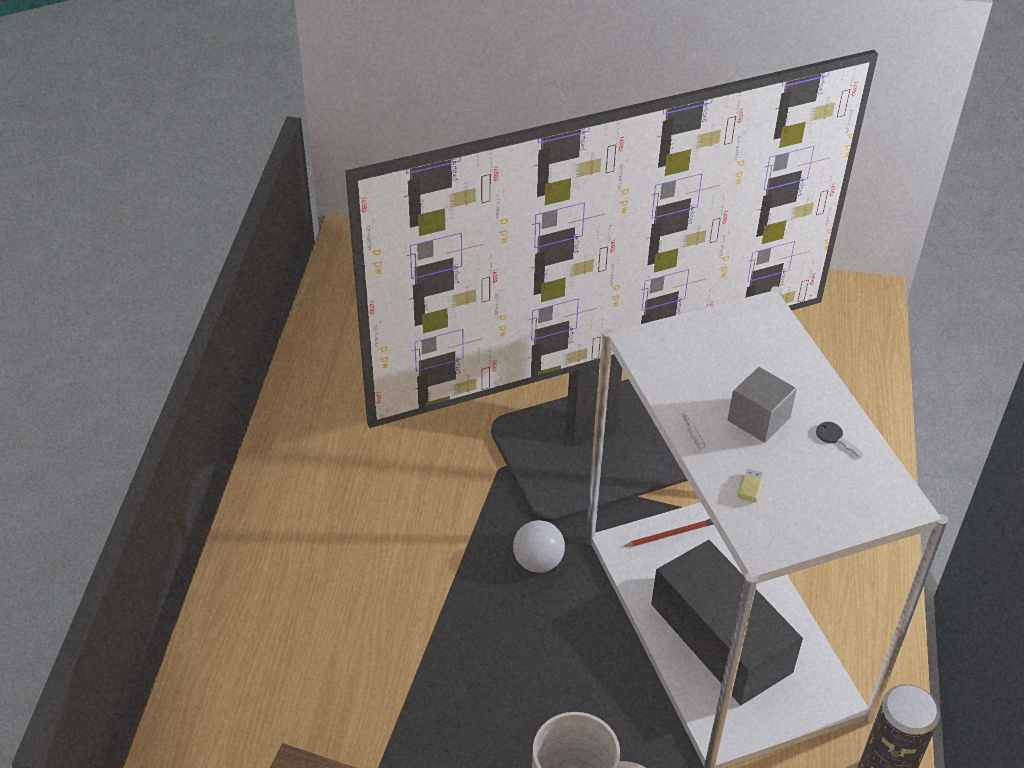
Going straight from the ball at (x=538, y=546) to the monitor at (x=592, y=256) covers 0.32m.
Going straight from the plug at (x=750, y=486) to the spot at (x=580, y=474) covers 0.45m.
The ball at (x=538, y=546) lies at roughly 1.58m from the camera.
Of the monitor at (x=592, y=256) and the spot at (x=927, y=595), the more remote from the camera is the spot at (x=927, y=595).
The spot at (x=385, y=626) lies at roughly 1.57m from the camera.
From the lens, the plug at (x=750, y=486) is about 1.27m away.
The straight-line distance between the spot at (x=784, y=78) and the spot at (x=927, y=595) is 1.32m.
